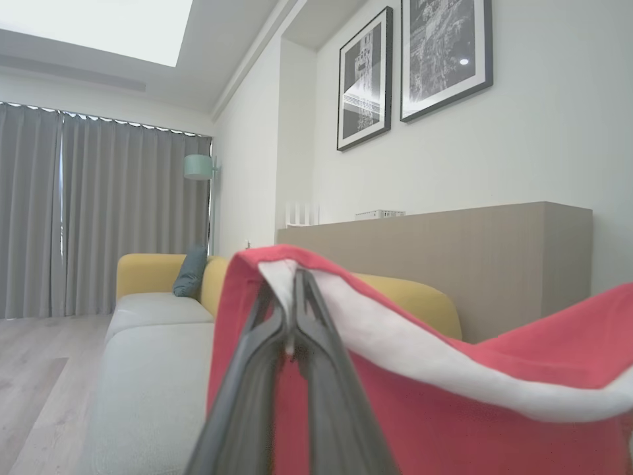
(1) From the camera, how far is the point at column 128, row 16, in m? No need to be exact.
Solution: About 2.2 m.
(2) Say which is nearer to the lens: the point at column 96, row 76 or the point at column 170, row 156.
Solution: The point at column 96, row 76.
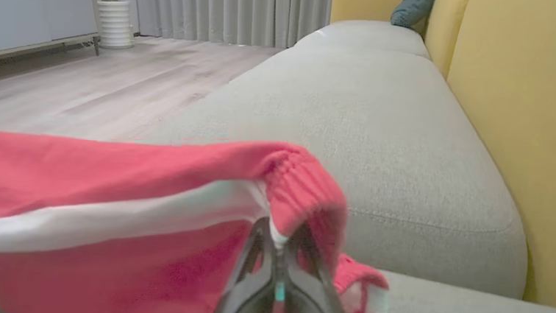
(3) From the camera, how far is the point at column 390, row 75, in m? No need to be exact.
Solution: About 0.9 m.
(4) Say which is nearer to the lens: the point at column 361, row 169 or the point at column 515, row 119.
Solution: The point at column 361, row 169.
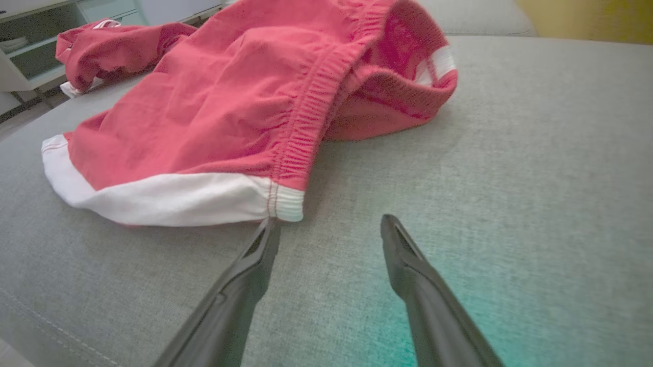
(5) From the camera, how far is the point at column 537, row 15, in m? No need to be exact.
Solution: About 0.5 m.
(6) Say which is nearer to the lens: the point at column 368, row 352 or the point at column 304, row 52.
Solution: The point at column 368, row 352.
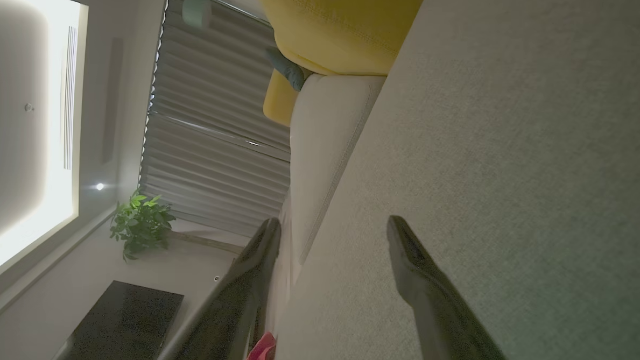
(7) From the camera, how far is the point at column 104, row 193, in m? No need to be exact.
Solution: About 3.7 m.
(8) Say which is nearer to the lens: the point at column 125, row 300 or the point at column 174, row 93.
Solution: The point at column 125, row 300.
